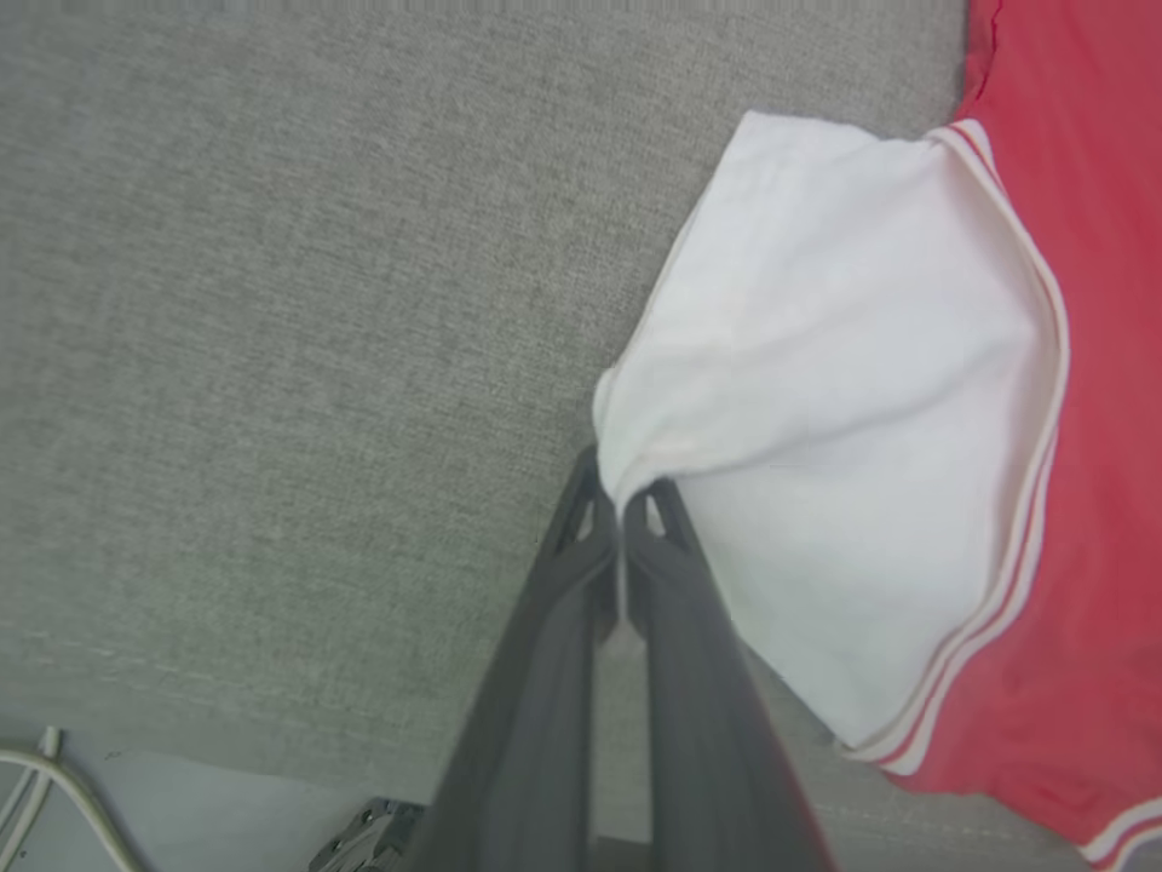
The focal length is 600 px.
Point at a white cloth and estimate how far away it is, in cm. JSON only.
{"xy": [828, 383], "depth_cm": 13.6}
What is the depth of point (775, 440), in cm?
12.9
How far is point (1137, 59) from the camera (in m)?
0.19
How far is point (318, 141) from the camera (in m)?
0.12
